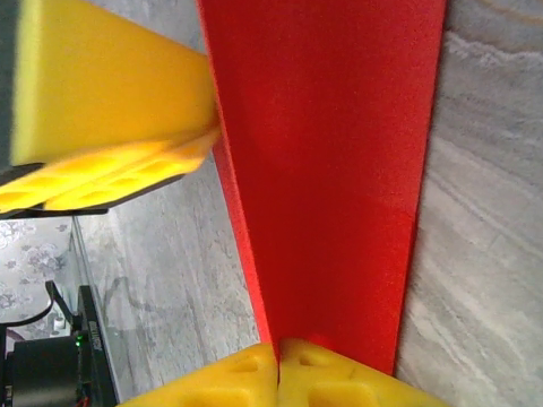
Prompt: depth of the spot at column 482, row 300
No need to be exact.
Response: 7cm.

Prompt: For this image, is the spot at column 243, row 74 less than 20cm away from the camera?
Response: yes

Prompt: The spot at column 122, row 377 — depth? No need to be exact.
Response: Depth: 31cm.

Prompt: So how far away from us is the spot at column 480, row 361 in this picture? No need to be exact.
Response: Roughly 7cm from the viewpoint.

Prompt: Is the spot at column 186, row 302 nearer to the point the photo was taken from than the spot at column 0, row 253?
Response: yes

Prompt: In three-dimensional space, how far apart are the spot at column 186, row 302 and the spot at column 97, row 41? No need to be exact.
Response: Looks like 13cm.

